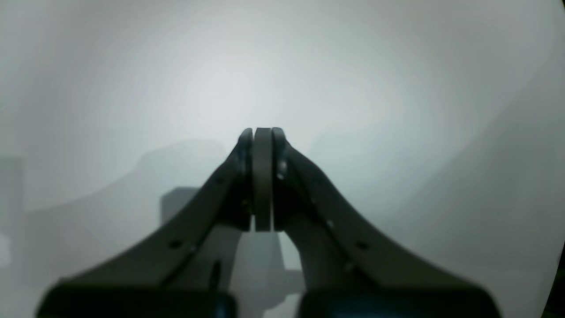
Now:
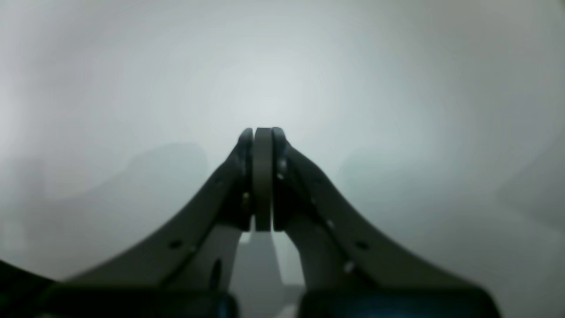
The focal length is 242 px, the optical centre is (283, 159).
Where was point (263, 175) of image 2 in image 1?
moved
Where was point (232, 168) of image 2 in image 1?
on the gripper
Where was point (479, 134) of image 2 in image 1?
[352, 173]
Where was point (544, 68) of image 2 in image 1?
[426, 83]
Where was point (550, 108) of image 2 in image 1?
[436, 128]
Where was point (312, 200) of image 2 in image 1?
on the gripper
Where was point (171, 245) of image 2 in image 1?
on the gripper
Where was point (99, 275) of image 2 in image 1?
on the gripper
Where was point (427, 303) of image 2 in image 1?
on the gripper
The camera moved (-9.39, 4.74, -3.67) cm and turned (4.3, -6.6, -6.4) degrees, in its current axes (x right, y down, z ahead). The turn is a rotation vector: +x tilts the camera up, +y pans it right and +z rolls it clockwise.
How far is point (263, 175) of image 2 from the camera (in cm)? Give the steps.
In image 1: it moved, so can't triangulate
Depth ≈ 9.1 cm
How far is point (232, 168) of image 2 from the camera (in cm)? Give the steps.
In image 1: it moves with the camera, so can't triangulate
Depth ≈ 8.7 cm
